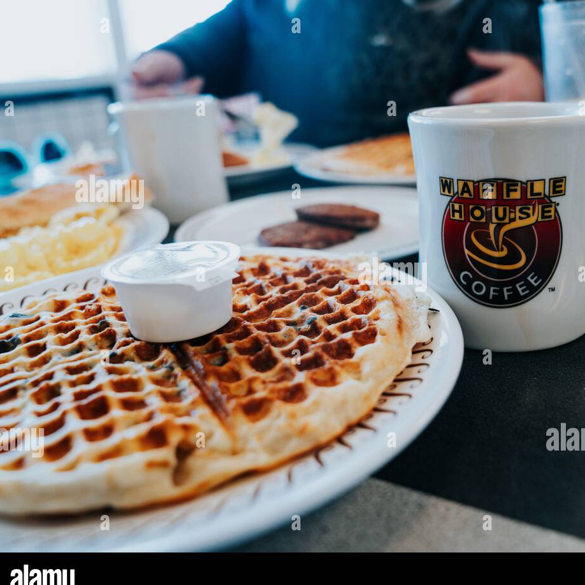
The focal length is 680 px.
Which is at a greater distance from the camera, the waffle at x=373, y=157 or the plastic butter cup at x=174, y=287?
the waffle
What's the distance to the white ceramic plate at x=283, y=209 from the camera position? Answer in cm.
46.9 cm
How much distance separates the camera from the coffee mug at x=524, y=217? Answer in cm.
24.9 cm
